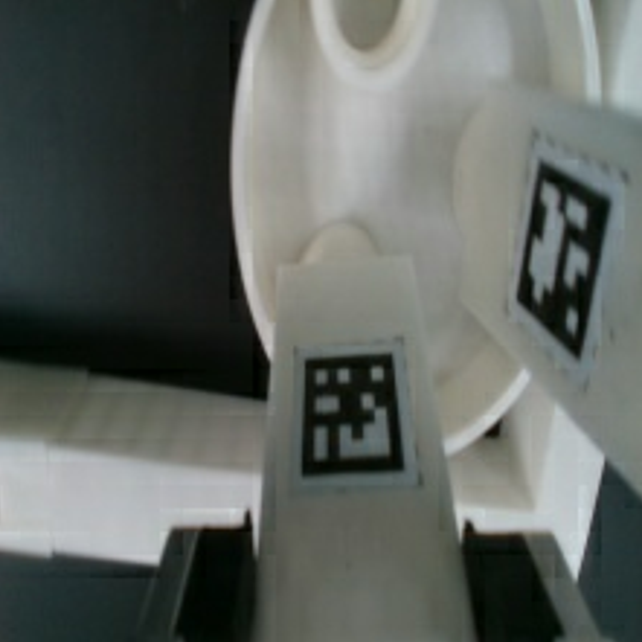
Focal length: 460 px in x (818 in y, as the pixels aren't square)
The distance between the lens and point 187,405 is 15 cm.
The photo places point 88,367 at a depth of 16 cm.
Along the camera's viewing axis, point 149,140 is 15 cm out.
The depth at point 233,91 is 15 cm.
The distance from the camera to point 181,425 is 14 cm.
